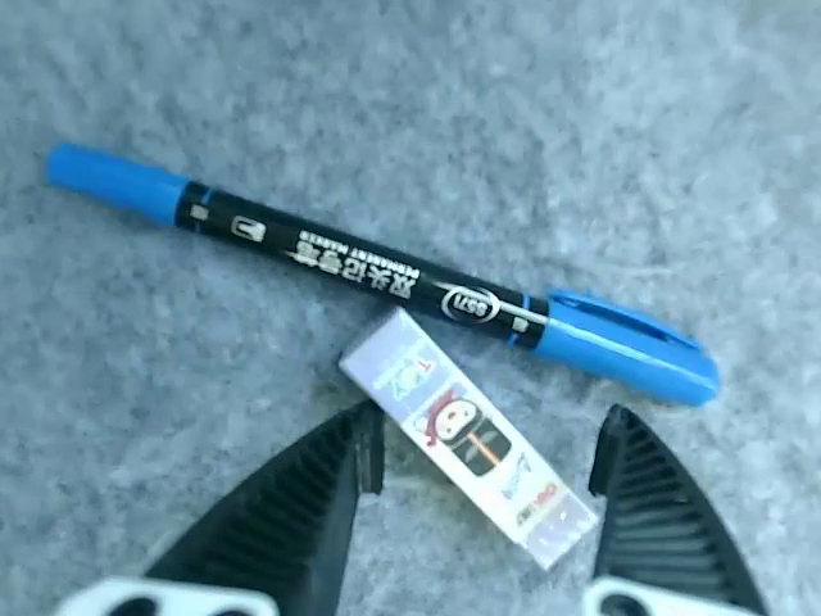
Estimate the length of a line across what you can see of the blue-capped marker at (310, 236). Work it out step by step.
Physical size ≈ 14.4 cm
Endpoints: (58, 147), (718, 380)
Apparent size = sqrt((718 - 58)^2 + (380 - 147)^2) = 700 px
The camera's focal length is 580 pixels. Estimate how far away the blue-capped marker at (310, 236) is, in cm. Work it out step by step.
Depth = focal length * physical size / apparent size = 580 * 14.4 / 700 = 11.9 cm
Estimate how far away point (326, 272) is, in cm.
11.9
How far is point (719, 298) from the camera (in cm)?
13.3
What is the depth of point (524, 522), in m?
0.119
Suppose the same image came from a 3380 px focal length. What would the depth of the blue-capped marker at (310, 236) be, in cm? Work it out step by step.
Depth = focal length * physical size / apparent size = 3380 * 14.4 / 700 = 69.5 cm
